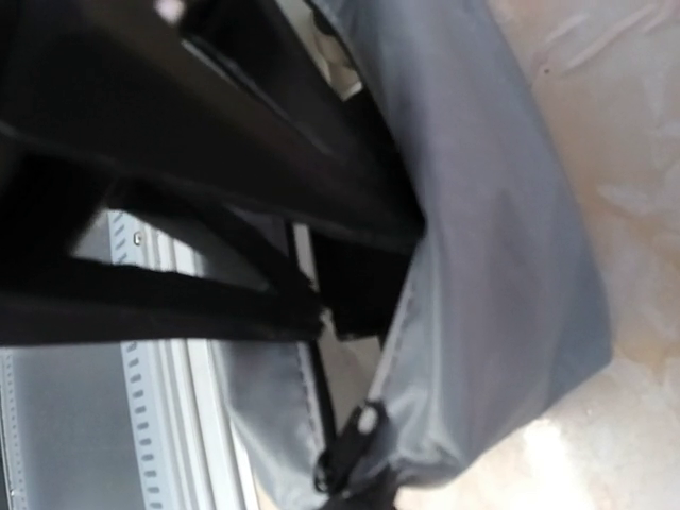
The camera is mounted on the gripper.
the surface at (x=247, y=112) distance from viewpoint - 7 centimeters
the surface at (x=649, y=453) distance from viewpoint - 14 centimeters
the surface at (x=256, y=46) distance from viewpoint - 10 centimeters
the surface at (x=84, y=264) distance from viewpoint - 10 centimeters
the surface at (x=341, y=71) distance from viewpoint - 23 centimeters
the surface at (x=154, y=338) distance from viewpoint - 11 centimeters
